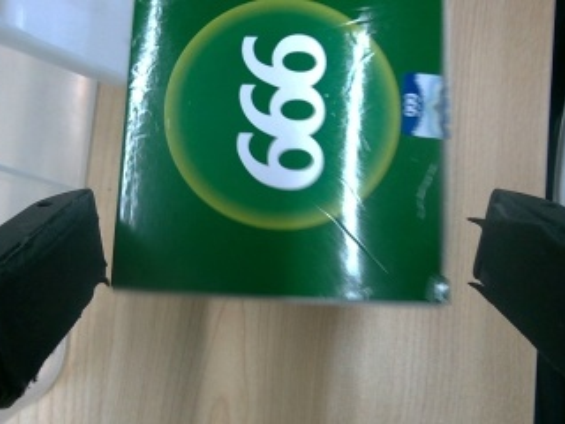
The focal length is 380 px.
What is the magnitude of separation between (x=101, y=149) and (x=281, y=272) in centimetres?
11.6

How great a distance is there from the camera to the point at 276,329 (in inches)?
6.23

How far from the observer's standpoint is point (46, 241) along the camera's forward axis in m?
0.07

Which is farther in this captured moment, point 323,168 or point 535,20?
point 535,20

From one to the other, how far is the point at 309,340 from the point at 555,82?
15.4cm

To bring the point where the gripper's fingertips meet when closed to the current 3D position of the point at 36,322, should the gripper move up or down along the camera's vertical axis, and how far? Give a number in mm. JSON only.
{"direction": "down", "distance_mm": 23}

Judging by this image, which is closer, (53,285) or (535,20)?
(53,285)

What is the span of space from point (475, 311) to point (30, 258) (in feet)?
0.53

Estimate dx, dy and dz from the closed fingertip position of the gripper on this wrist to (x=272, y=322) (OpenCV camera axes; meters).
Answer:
(-0.003, 0.050, 0.051)

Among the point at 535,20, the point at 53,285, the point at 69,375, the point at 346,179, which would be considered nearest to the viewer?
the point at 53,285

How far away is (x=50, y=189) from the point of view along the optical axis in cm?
15.8

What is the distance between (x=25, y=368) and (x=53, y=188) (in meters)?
0.12

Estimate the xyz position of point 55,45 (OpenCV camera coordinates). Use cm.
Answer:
(-10.0, -7.3, 16.3)

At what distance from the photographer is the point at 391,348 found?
16.0cm

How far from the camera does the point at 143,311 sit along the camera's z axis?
6.14 inches

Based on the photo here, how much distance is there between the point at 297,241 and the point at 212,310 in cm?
9.1

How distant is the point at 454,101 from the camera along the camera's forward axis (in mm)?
168

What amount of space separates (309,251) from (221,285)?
0.02 meters

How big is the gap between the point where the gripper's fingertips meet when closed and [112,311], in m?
0.10

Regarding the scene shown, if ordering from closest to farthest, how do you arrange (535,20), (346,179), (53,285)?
(53,285) < (346,179) < (535,20)

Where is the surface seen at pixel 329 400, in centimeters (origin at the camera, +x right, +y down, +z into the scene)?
(1.9, 7.7, 15.8)

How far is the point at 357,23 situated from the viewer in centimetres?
8.1

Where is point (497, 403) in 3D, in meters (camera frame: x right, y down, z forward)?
(0.088, 0.079, 0.161)

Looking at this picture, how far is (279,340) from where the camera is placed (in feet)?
0.52

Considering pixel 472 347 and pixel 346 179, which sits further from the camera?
pixel 472 347

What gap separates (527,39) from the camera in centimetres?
17.2

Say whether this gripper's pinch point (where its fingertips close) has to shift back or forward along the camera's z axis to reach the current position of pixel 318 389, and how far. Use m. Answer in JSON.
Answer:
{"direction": "forward", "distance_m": 0.050}
